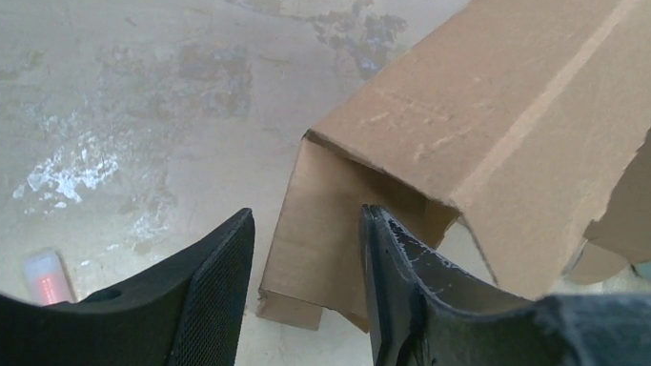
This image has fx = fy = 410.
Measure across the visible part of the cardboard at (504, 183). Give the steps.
Actual span: about 10.3 cm
Endpoints: (401, 57), (568, 260)
Apparent span = sqrt((568 - 401)^2 + (260 - 57)^2) = 263 px
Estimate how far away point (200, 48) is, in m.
0.419
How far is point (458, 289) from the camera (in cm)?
7.8
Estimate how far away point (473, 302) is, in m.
0.070
